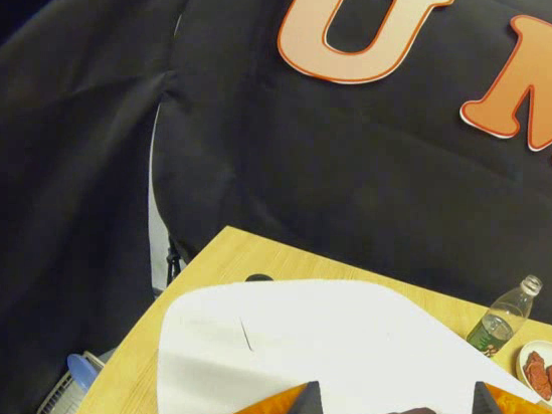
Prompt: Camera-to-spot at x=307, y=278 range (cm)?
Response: approximately 62.2 centimeters

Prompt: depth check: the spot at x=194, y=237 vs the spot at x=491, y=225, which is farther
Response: the spot at x=194, y=237

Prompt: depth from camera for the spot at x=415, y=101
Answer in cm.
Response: approximately 51.3 centimeters

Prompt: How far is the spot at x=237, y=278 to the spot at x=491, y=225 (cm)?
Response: approximately 51.2 centimeters

